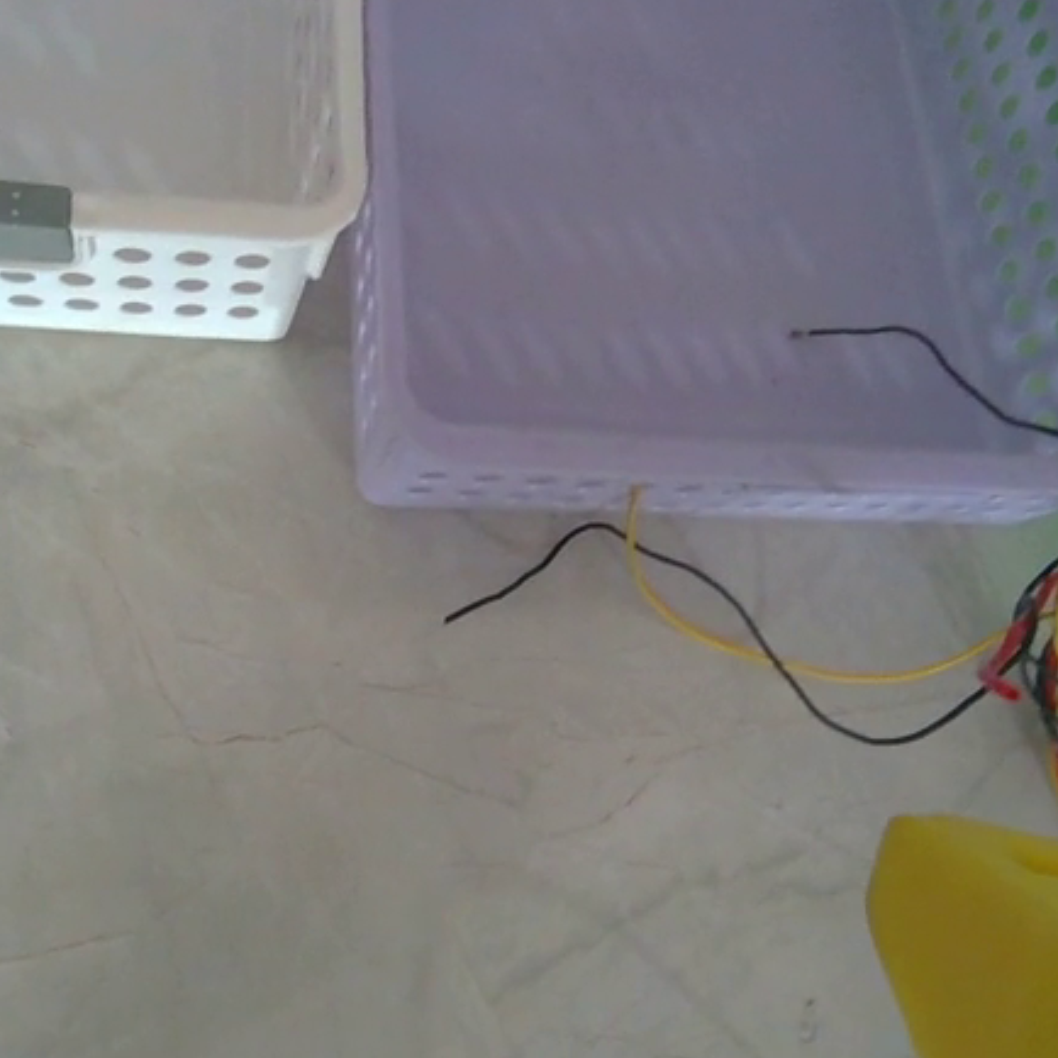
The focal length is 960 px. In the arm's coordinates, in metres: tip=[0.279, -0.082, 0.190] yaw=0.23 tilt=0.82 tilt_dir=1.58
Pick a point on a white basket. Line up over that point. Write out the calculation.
White basket: pixel (162, 67)
Spot straight below the gripper: (238, 854)
Error right in the image ~ -0.038 m
Error up in the image ~ 0.241 m
Image right, in the arm's axes = (cos(yaw), sin(yaw)) = (cos(0.23), sin(0.23)) = (0.974, 0.228)
Image up, in the arm's axes = (-sin(yaw), cos(yaw)) = (-0.228, 0.974)
Move = error right * image right + error up * image up = -0.038 * (0.974, 0.228) + 0.241 * (-0.228, 0.974) = (-0.092, 0.226) m
Goal = tip + move = (0.279, -0.082) + (-0.092, 0.226) = (0.187, 0.144) m
Distance to move = sqrt((-0.092)**2 + 0.226**2) = 0.244 m
Lined up before moving (within 0.02 m)? 0.244 >= 0.02, so no
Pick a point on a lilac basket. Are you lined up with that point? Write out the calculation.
Lilac basket: pixel (671, 145)
Spot straight below the gripper: (238, 854)
Error right in the image ~ 0.144 m
Error up in the image ~ 0.244 m
Image right, in the arm's axes = (cos(yaw), sin(yaw)) = (cos(0.23), sin(0.23)) = (0.974, 0.228)
Image up, in the arm's axes = (-sin(yaw), cos(yaw)) = (-0.228, 0.974)
Move = error right * image right + error up * image up = 0.144 * (0.974, 0.228) + 0.244 * (-0.228, 0.974) = (0.085, 0.270) m
Goal = tip + move = (0.279, -0.082) + (0.085, 0.270) = (0.364, 0.188) m
Distance to move = sqrt(0.085**2 + 0.270**2) = 0.283 m
Lined up (within 0.02 m)? 0.283 >= 0.02, so no
